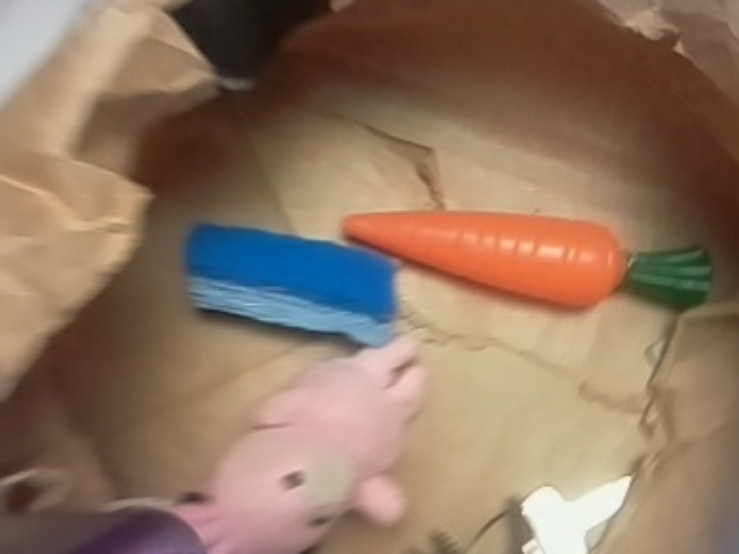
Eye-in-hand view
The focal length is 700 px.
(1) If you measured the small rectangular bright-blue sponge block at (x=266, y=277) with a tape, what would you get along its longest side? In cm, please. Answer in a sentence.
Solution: The longest measurement of the small rectangular bright-blue sponge block at (x=266, y=277) is around 6.9cm.
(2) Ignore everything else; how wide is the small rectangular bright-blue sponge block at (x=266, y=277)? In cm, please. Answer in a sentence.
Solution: The estimated width of the small rectangular bright-blue sponge block at (x=266, y=277) is 2.9cm.
